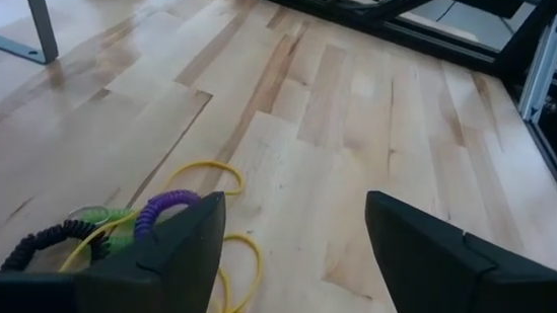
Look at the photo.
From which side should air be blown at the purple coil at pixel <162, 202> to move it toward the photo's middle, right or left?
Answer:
Left
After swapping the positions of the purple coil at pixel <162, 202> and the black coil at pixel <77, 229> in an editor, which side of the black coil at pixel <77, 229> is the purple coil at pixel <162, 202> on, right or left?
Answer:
Left
